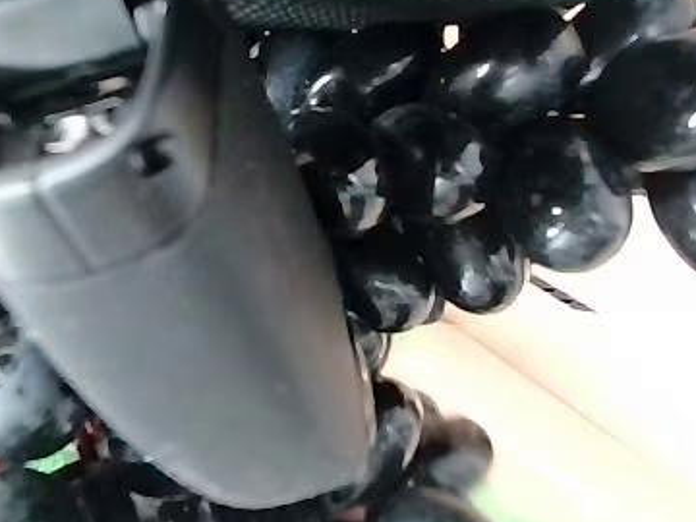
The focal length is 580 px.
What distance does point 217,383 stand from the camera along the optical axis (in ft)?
0.203

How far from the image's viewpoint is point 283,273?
0.061 meters

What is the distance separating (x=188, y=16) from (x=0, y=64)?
0.058ft

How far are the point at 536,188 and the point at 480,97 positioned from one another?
16mm

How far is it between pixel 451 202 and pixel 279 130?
3.1cm

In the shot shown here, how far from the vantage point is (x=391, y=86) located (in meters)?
0.093

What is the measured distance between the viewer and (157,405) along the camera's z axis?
62 mm

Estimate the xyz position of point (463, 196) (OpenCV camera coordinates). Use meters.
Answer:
(0.017, -0.010, 0.085)

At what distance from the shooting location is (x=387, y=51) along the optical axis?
0.092 m

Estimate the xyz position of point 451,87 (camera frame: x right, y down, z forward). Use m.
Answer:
(0.016, -0.027, 0.088)

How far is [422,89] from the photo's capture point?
0.306 feet

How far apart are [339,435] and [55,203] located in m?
0.046

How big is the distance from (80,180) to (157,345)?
1.9 centimetres

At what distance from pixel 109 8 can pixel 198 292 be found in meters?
0.027

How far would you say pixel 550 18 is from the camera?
83 millimetres

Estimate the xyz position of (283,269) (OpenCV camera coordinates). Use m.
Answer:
(-0.007, 0.001, 0.061)

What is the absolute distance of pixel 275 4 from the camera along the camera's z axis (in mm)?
71

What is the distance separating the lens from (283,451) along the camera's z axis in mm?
72
